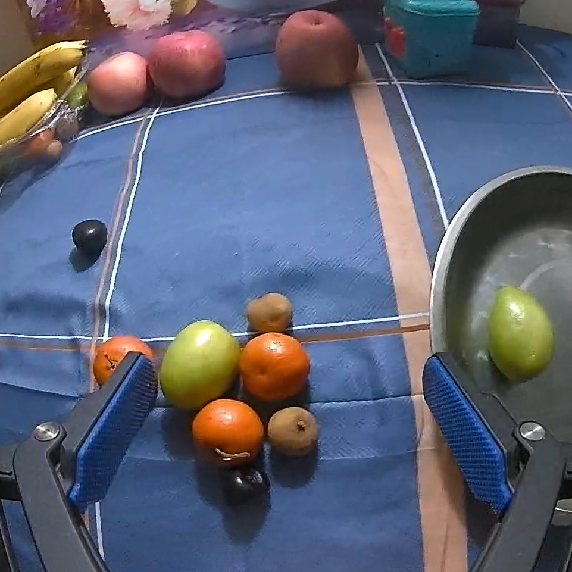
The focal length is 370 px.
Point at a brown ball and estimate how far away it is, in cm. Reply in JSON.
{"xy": [269, 313], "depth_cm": 20.0}
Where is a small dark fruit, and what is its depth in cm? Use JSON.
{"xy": [246, 482], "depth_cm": 15.6}
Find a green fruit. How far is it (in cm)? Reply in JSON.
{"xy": [199, 361], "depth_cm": 17.6}
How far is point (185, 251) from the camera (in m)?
0.248
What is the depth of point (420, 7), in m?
0.246
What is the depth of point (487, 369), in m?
0.183
